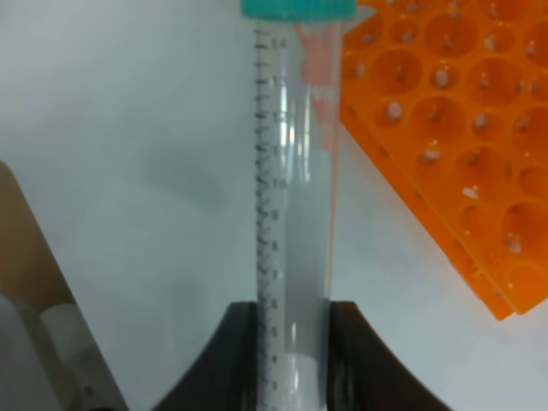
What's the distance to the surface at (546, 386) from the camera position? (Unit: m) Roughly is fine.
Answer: Around 0.29 metres.
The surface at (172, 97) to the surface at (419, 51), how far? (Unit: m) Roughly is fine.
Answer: Around 0.18 metres.
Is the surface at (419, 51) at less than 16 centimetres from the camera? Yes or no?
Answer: No.
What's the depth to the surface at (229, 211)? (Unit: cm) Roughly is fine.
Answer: Around 35 centimetres.
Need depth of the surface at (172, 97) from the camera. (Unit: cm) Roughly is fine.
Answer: Around 37 centimetres.
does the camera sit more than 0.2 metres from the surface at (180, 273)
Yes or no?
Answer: Yes.
